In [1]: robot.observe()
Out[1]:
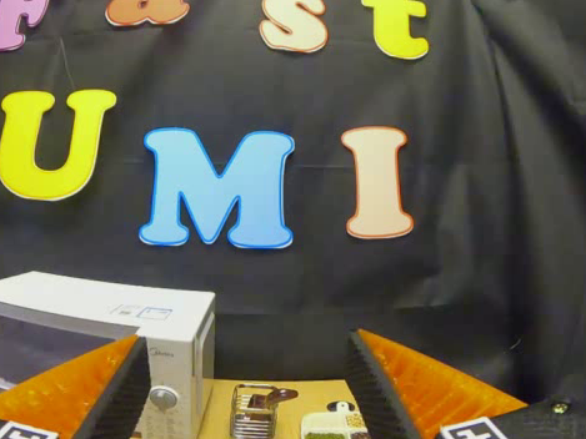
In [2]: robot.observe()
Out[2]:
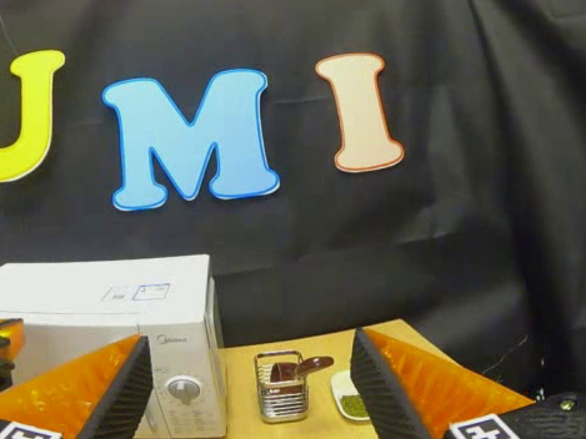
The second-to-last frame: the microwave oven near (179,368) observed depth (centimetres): 49.3
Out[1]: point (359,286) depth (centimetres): 90.7
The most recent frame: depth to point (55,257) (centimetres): 72.2
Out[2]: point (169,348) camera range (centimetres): 42.9
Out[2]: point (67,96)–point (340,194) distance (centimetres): 63.0
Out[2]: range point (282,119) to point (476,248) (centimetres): 57.7
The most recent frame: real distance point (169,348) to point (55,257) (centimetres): 46.0
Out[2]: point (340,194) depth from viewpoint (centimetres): 84.9
